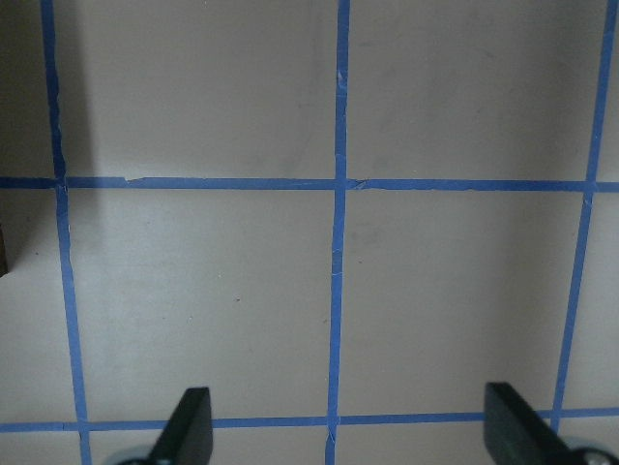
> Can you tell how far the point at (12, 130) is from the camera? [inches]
Roughly 15.4 in from the viewpoint.
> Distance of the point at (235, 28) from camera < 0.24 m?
No
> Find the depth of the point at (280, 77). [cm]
39.7 cm, roughly.
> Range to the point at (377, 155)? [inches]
The depth is 16.4 in.
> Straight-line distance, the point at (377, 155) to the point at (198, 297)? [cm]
~21.7 cm
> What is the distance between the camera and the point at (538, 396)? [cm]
It's 47.9 cm away.
